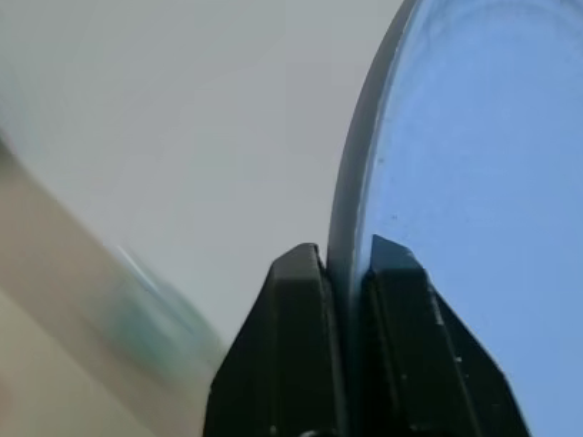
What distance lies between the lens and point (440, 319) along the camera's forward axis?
0.070m

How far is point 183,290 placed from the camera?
67.8cm

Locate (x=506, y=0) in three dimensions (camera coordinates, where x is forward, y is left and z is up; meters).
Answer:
(0.137, -0.052, 0.053)

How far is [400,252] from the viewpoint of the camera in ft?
0.266

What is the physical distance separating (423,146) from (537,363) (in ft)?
0.224

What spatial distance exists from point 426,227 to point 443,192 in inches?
0.41

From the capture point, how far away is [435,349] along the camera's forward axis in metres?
0.067

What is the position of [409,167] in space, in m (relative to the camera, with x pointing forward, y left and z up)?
(0.122, -0.025, 0.011)

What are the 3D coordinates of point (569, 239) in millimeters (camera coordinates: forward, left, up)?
(158, -77, -6)

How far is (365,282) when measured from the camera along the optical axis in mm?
77

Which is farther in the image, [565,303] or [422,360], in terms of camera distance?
[565,303]

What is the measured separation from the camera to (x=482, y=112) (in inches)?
5.40

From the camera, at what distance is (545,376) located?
149mm

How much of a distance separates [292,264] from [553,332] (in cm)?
10.3

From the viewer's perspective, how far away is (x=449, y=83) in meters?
0.129

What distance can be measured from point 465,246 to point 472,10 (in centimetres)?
5.4

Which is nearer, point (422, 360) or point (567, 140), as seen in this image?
point (422, 360)

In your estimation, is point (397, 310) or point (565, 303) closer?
point (397, 310)

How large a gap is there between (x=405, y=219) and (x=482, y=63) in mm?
45

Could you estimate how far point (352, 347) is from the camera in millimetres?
75

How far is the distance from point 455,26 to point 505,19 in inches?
0.76
